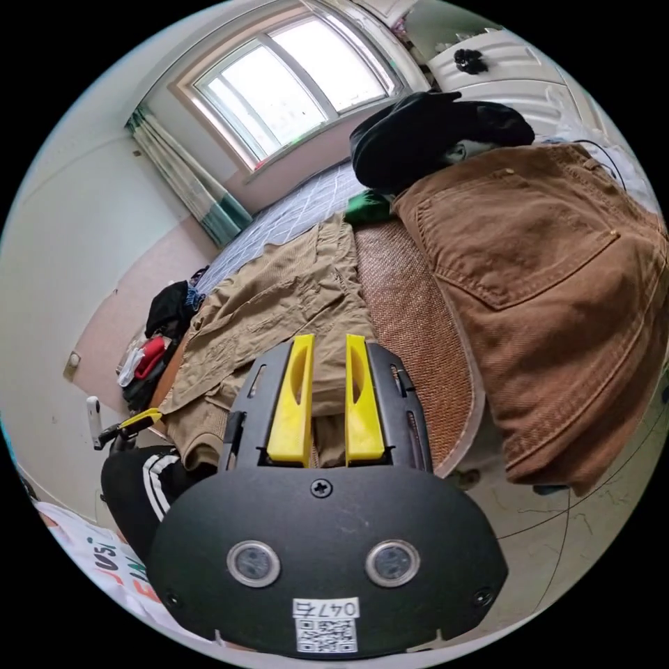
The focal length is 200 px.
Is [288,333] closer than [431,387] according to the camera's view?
No

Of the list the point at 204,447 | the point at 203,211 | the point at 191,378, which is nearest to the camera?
the point at 204,447

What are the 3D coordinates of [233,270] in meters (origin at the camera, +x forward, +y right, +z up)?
(1.069, -0.637, 0.434)

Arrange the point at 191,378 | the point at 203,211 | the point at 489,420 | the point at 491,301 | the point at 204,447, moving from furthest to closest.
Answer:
the point at 203,211
the point at 191,378
the point at 204,447
the point at 489,420
the point at 491,301

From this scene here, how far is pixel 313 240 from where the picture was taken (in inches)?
24.98

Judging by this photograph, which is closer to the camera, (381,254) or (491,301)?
(491,301)

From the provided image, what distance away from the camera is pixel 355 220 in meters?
0.524

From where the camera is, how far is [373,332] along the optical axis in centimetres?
30.2

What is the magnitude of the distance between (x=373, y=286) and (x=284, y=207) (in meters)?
1.715

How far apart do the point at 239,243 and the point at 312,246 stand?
1.498 metres

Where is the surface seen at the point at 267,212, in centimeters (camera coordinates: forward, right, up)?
(191.1, -80.3, 149.3)

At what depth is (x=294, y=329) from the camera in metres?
0.382

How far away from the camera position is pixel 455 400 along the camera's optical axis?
0.205 m

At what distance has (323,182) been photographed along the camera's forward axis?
140.3 centimetres

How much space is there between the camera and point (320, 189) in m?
1.255

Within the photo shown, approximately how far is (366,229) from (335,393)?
1.561ft

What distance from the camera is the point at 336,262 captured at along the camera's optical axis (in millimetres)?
454

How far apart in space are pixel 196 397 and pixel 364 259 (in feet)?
1.858

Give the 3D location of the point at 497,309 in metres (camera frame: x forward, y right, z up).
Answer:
(0.124, 0.127, 0.025)

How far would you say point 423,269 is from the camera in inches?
13.03

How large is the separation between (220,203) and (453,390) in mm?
2932

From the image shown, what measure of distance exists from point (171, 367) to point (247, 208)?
2358 millimetres

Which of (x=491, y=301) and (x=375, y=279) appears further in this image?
(x=375, y=279)
